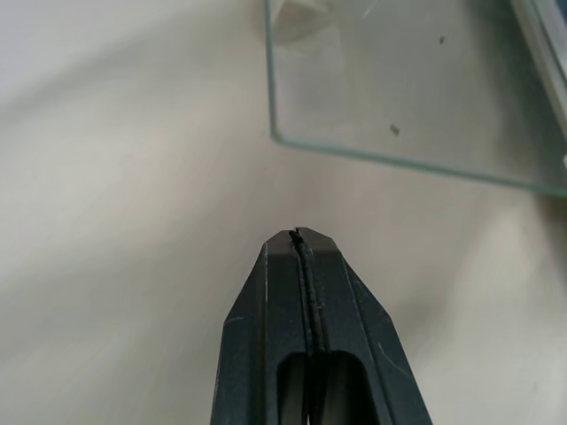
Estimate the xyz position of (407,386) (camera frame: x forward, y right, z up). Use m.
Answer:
(0.056, 0.021, -0.028)

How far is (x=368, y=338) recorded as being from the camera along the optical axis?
60 millimetres

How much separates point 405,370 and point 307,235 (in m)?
0.038

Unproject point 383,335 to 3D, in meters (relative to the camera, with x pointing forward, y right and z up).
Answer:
(0.062, 0.019, -0.022)

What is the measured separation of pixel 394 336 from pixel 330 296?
0.013 meters

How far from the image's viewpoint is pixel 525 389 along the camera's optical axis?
0.377 feet

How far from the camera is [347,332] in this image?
60mm

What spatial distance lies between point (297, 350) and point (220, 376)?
13mm

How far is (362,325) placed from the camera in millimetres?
62

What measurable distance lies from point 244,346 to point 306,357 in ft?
0.035

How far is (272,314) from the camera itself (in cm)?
6.3

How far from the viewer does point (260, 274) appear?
0.072 metres

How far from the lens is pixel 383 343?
60mm

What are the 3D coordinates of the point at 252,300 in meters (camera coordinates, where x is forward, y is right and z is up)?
(0.067, -0.005, -0.017)

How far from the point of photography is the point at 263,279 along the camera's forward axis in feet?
0.231

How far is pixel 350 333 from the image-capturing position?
2.36 inches
